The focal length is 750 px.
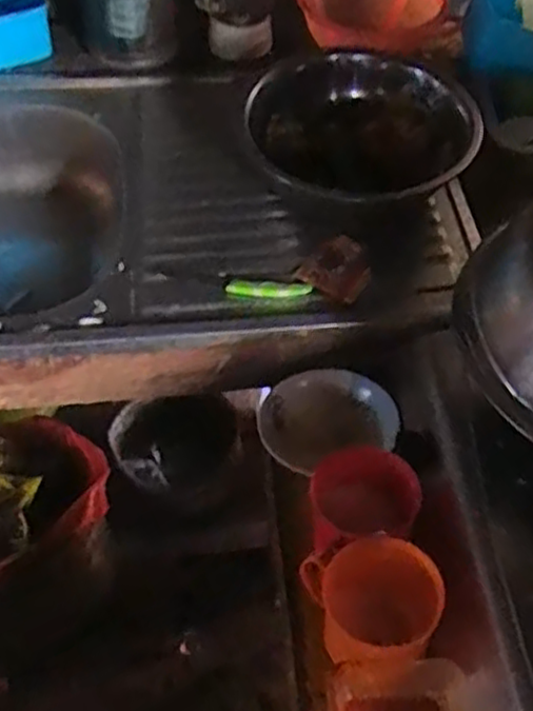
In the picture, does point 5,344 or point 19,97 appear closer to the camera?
point 5,344

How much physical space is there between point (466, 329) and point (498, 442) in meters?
0.121

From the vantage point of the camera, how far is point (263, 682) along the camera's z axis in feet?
4.271

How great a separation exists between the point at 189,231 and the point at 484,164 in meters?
0.417

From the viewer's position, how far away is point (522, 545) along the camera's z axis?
0.676 m

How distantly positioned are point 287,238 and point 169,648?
2.777 feet

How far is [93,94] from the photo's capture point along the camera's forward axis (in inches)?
45.09

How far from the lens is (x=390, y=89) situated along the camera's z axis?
3.280 ft

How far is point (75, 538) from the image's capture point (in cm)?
126.6

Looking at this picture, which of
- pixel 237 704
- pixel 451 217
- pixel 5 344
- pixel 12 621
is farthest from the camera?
pixel 12 621

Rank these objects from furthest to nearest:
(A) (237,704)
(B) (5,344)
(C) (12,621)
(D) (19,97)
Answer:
(C) (12,621)
(A) (237,704)
(D) (19,97)
(B) (5,344)

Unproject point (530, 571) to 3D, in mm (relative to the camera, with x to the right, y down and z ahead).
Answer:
(238, 195, 663)

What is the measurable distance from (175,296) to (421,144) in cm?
39.1

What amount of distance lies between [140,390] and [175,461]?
552 mm

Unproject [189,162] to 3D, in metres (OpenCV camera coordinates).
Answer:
(-0.106, -0.265, 1.049)

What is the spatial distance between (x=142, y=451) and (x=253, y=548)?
11.36 inches

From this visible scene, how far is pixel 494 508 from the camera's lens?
712mm

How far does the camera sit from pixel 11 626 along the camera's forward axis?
1444 mm

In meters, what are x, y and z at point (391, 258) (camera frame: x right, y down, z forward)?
(0.153, -0.118, 0.921)

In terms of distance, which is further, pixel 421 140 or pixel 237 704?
pixel 237 704

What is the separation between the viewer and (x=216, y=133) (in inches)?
41.09

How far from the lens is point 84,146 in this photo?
1138mm
